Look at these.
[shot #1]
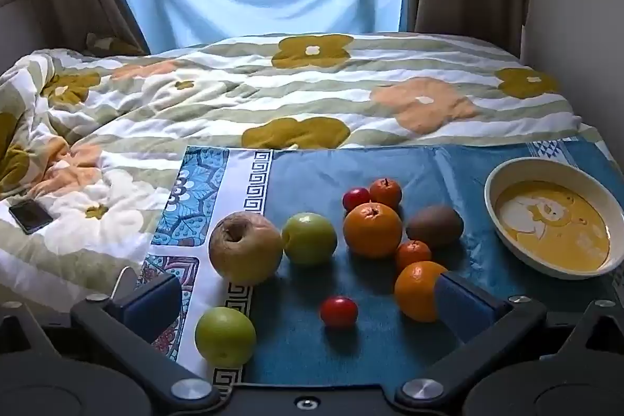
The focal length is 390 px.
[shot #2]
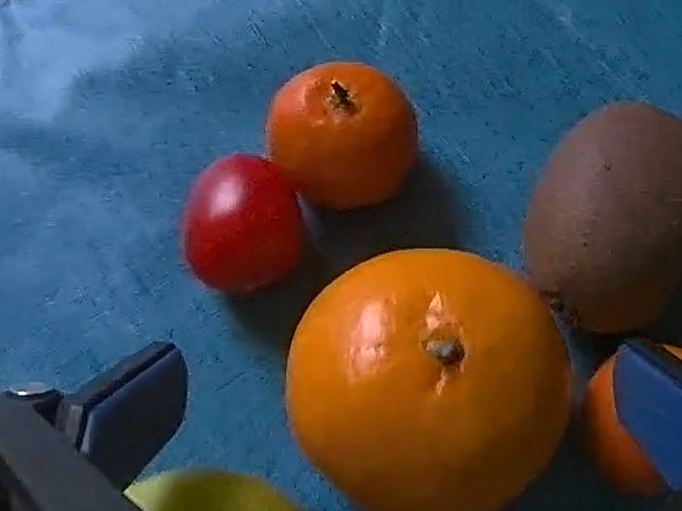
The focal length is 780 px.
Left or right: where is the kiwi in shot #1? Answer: Right
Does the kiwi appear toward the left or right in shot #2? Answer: Right
